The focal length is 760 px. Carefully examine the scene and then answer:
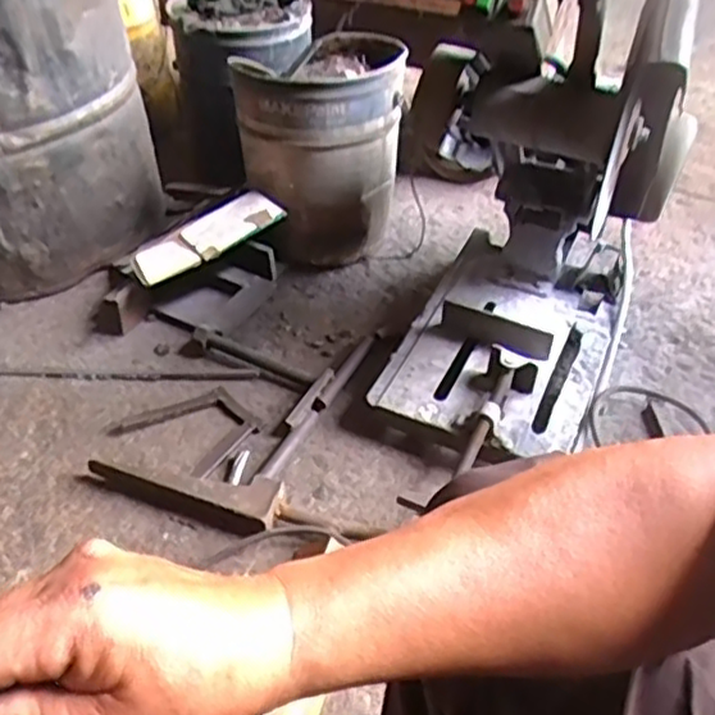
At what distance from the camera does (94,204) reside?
1335 mm

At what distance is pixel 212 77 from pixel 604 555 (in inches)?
50.63

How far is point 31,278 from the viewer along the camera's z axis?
1327mm

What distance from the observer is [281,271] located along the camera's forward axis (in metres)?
1.397

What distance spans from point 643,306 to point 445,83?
564 mm

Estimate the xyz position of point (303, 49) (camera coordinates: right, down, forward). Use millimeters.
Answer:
(-101, -572, 1405)

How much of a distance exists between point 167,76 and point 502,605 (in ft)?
5.446

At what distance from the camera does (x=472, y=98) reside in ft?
3.450

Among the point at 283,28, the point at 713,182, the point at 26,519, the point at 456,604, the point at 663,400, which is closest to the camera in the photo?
the point at 456,604

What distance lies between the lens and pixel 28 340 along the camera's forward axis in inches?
50.25

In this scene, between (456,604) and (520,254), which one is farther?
(520,254)

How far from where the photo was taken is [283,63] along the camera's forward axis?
1397mm

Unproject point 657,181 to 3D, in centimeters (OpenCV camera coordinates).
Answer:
(43.6, -25.5, 109.8)

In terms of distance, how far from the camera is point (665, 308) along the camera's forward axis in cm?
132.1

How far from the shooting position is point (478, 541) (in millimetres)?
327

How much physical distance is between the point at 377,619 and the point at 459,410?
0.787 metres

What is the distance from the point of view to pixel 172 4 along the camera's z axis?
57.08 inches

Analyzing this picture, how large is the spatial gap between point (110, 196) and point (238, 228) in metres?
0.259

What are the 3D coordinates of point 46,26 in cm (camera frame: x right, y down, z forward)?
(-46.8, -49.9, 114.1)

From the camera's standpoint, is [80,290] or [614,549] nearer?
[614,549]

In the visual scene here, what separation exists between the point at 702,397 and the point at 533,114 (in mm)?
512

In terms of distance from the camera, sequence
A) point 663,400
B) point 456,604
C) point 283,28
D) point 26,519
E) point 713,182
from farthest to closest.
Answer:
point 713,182 → point 283,28 → point 663,400 → point 26,519 → point 456,604

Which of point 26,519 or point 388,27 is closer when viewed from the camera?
point 26,519
